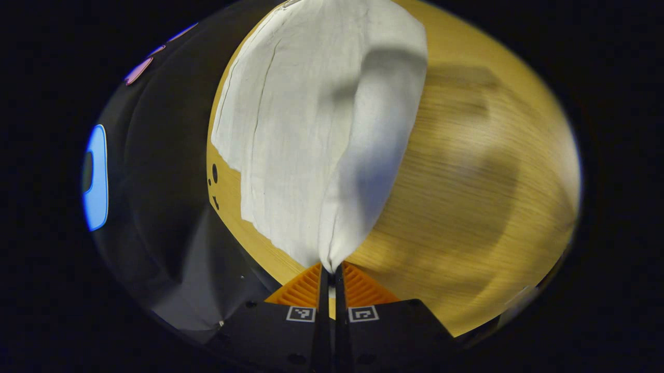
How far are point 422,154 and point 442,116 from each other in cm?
3.0

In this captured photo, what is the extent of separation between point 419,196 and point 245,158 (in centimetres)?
23.3

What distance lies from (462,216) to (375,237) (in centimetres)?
6.7

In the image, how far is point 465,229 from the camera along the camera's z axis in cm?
7.6

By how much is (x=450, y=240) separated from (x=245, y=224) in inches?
12.93

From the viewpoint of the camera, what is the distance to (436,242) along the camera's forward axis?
9.0cm

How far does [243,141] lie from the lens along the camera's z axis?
0.22m

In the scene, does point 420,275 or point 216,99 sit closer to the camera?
point 420,275

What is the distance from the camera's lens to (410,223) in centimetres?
10.0

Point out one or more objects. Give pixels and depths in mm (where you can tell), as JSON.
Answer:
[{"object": "black booth wall", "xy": [155, 171]}, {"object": "wooden counter", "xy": [467, 196], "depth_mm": 73}, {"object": "white trousers", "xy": [306, 129]}]

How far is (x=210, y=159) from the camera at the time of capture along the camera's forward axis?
1.303 feet

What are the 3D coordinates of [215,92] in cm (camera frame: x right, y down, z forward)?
(-37.6, -35.3, 34.2)

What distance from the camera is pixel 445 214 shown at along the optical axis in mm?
84

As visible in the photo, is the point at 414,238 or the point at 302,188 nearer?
the point at 414,238

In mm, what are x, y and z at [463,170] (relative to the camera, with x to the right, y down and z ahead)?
(75, -12, 72)

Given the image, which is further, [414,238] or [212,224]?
[212,224]

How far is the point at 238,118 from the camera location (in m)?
0.23

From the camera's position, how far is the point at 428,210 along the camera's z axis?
9.1cm
